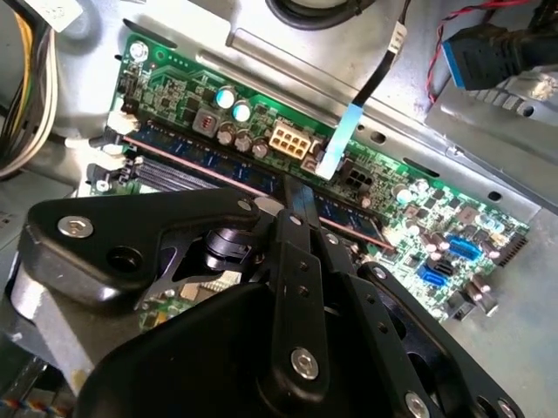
range to point (382, 64) (inches) ... 6.5
range to point (370, 37) (inches) ... 6.6
point (29, 154) depth from viewpoint (inches) ... 6.6
distance camera to point (103, 158) (inches) ... 6.3
point (91, 271) observed depth (inches) ... 2.5
d(point (359, 316), point (370, 37)) (inches) ... 5.6
point (445, 200) depth (inches) ... 7.7
